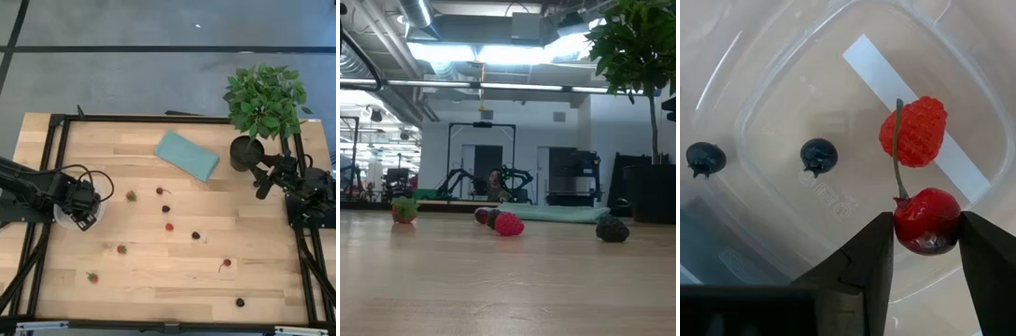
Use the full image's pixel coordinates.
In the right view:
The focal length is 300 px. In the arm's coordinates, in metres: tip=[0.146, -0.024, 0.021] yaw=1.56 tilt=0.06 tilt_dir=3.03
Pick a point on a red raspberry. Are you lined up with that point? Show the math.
Red raspberry: pixel (913, 131)
Going straight down, the gripper lands at: (918, 224)
Error right in the picture ≈ -0.001 m
Error up in the picture ≈ 0.032 m
Picture right, in the arm's axes = (cos(yaw), sin(yaw)) = (cos(1.56), sin(1.56)) = (0.011, 1.000)
Picture up, in the arm's axes = (-sin(yaw), cos(yaw)) = (-1.000, 0.011)
Move = error right × picture right + error up × picture up = -0.001 × (0.011, 1.000) + 0.032 × (-1.000, 0.011) = (-0.032, -0.001) m
New position = tip + move = (0.146, -0.024) + (-0.032, -0.001) = (0.114, -0.025) m
Distance to move = √((-0.032)² + (-0.001)²) = 0.032 m
Lined up (within 0.02 m)? 0.032 ≥ 0.02, so no
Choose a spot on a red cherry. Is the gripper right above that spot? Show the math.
Red cherry: pixel (927, 217)
Going straight down, the gripper lands at: (918, 224)
Error right in the picture ≈ 0.002 m
Error up in the picture ≈ 0.008 m
Picture right, in the arm's axes = (cos(yaw), sin(yaw)) = (cos(1.56), sin(1.56)) = (0.011, 1.000)
Picture up, in the arm's axes = (-sin(yaw), cos(yaw)) = (-1.000, 0.011)
Move = error right × picture right + error up × picture up = 0.002 × (0.011, 1.000) + 0.008 × (-1.000, 0.011) = (-0.008, 0.002) m
New position = tip + move = (0.146, -0.024) + (-0.008, 0.002) = (0.138, -0.022) m
Distance to move = √((-0.008)² + 0.002²) = 0.008 m
Lined up (within 0.02 m)? 0.008 < 0.02, so yes
